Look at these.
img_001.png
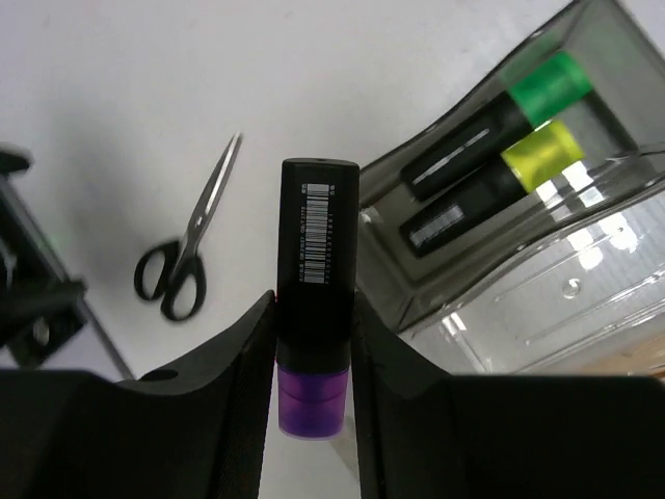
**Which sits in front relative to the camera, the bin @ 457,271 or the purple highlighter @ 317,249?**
purple highlighter

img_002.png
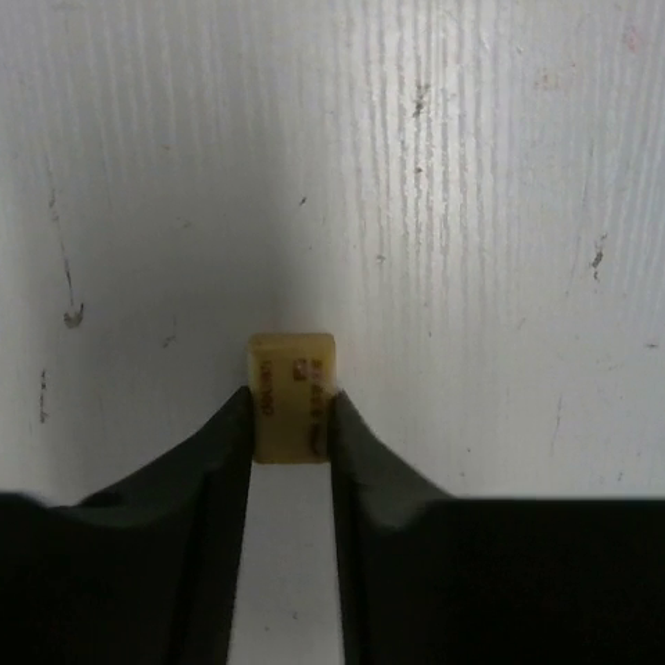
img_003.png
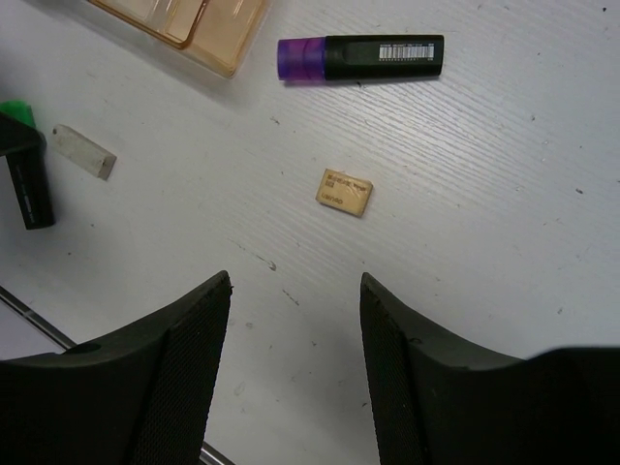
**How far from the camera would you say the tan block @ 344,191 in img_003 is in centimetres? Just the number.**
24.8

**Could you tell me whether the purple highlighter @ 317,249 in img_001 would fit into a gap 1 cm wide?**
No

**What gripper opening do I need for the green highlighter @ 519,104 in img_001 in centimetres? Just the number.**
2.6

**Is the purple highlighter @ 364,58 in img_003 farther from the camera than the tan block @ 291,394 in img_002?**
Yes

